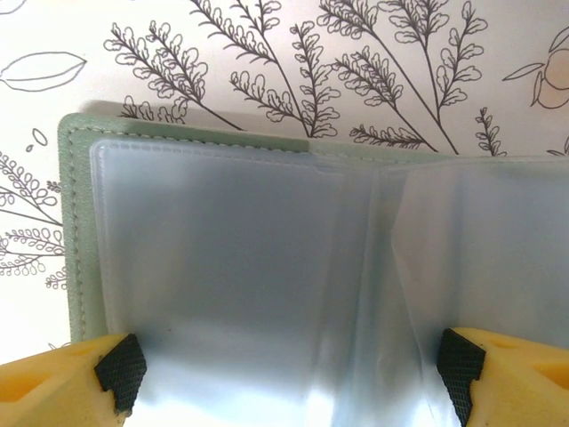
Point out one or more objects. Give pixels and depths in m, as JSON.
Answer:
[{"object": "card holder", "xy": [75, 267], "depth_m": 0.091}]

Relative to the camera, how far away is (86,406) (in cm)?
6.9

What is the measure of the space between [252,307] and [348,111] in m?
0.054

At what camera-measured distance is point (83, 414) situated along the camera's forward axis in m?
0.068

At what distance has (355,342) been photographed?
3.60 inches

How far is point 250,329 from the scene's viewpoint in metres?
0.091

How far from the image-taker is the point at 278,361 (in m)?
0.093

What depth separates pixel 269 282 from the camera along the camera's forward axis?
3.47 inches

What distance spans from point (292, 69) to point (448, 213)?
0.170 feet

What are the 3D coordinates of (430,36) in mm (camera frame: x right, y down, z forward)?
(33, -41, 79)

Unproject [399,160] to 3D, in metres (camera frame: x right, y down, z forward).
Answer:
(0.027, -0.013, 0.084)

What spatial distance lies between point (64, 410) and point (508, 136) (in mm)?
111

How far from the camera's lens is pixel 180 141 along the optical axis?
0.270 ft

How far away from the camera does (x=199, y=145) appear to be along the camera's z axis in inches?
3.24

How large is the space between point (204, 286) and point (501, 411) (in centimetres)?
7.0
